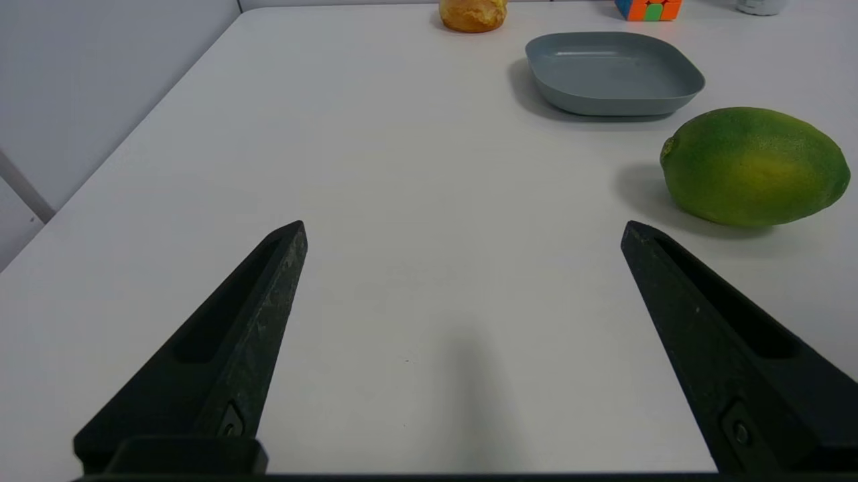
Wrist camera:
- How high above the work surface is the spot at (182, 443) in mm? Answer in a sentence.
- It's 114 mm up.
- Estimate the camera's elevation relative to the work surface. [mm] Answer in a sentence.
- The camera is at 173 mm.
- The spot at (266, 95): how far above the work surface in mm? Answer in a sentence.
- Its height is 0 mm.
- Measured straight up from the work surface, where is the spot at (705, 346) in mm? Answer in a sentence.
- Its height is 96 mm.
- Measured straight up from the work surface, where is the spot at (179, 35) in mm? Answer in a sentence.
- It's 28 mm up.
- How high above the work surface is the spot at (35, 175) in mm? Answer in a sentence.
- Its height is 26 mm.
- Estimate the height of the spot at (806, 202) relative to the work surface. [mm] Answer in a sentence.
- Its height is 34 mm.
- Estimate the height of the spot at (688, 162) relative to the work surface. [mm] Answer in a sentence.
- Its height is 38 mm.
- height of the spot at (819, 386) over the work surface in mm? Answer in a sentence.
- Its height is 107 mm.
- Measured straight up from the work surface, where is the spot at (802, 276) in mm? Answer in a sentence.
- Its height is 0 mm.
